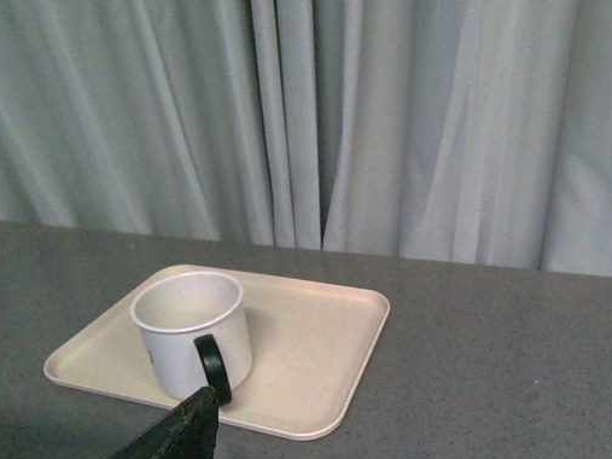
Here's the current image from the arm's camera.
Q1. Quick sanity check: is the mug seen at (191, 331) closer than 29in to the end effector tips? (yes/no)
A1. yes

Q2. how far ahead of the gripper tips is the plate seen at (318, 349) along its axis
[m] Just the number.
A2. 0.327

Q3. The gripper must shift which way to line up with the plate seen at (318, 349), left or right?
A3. left

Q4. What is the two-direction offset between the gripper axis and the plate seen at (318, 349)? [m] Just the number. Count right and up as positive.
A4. [-0.071, -0.228]

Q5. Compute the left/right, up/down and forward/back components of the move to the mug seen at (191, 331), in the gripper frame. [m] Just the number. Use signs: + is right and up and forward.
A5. [-0.159, -0.149, 0.243]

